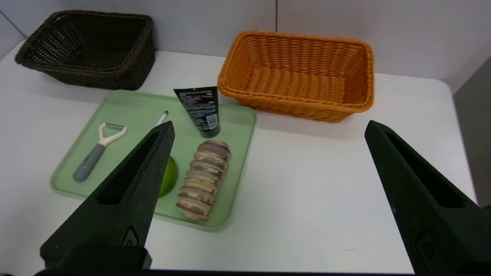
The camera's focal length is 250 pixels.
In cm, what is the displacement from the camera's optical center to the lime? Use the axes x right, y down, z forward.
(-13.8, 6.9, 46.2)
